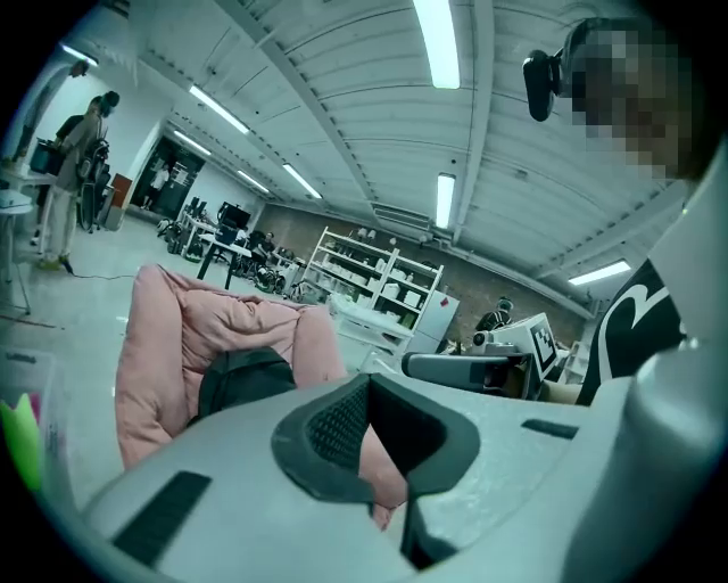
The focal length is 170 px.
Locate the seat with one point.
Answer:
[172,343]

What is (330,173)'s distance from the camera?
10.979 ft

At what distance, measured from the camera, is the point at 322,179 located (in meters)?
3.73

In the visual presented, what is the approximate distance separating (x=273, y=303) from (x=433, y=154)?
2545 millimetres

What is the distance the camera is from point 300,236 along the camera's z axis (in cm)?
487.2

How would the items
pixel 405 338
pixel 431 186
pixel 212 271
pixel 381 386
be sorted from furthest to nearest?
pixel 212 271, pixel 431 186, pixel 405 338, pixel 381 386

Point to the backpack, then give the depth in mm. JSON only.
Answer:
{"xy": [241, 382], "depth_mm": 313}

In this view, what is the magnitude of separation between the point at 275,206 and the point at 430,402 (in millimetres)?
6992

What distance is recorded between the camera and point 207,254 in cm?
192.3

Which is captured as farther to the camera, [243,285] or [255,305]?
[243,285]

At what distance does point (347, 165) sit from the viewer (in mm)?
2579

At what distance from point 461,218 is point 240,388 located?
3282mm

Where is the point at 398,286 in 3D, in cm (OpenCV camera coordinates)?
(69.7, -10.1, 362.3)

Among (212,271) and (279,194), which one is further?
(279,194)

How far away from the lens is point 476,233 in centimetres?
306.6

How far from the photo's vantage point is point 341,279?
396.7cm

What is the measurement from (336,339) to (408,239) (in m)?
3.82

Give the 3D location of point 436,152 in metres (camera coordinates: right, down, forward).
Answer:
(0.901, -1.789, 1.764)

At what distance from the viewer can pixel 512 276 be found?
10.137ft
